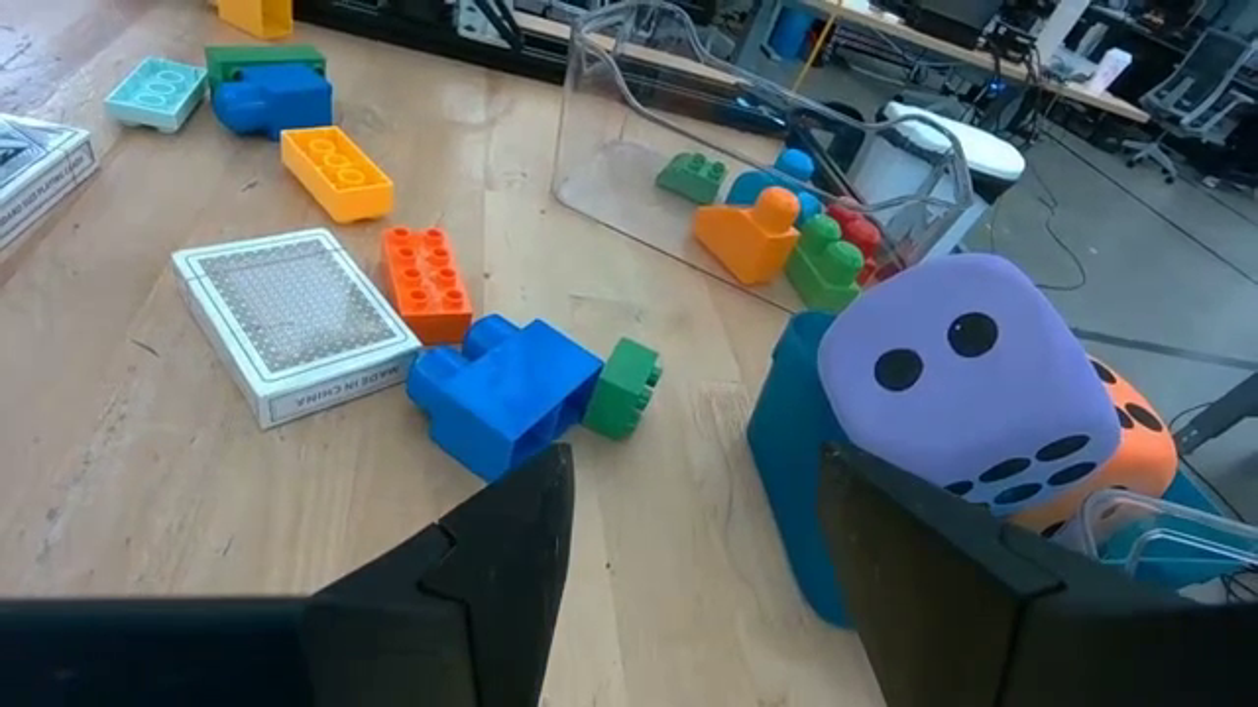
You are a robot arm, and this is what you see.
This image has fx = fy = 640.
A grasp on the small green brick at [631, 372] requires a jaw opening of about 2.3 cm.
For the small green brick at [631, 372] versus the blue box at [154, 99], the deeper object is the blue box.
Along its longest axis, the small green brick at [631, 372] measures 4.3 cm.
